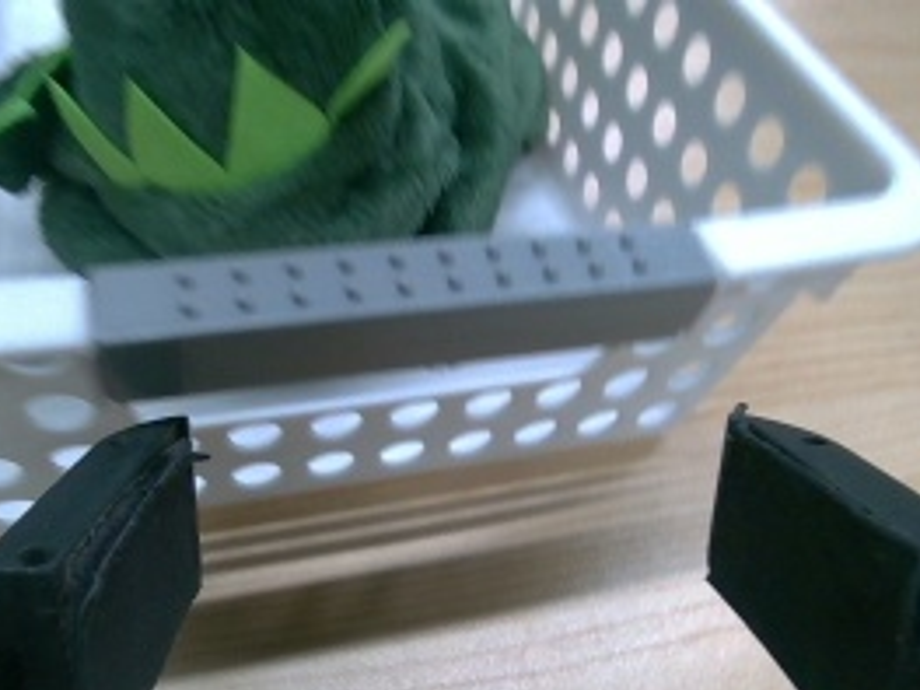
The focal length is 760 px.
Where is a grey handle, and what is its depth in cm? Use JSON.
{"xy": [407, 306], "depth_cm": 9.8}
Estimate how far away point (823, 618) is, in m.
0.08
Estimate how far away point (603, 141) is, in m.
0.19
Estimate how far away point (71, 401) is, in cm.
11.3
